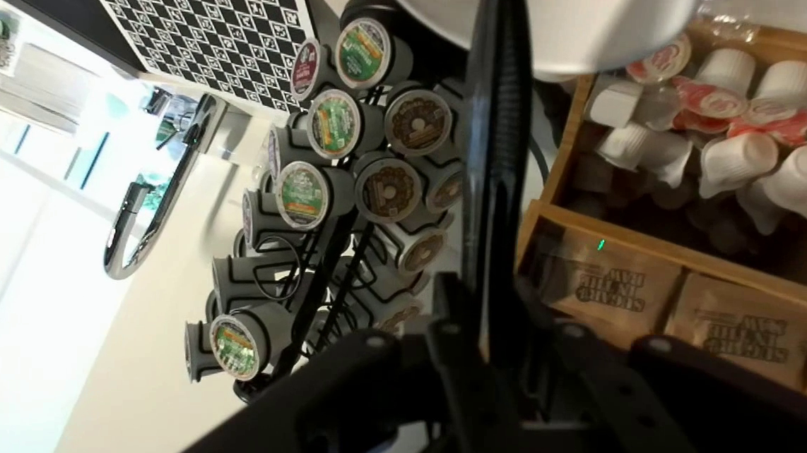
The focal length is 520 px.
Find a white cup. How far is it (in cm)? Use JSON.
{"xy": [741, 156], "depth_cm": 31.4}
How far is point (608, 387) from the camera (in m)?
0.097
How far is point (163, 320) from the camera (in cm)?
107.5
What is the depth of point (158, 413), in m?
0.992
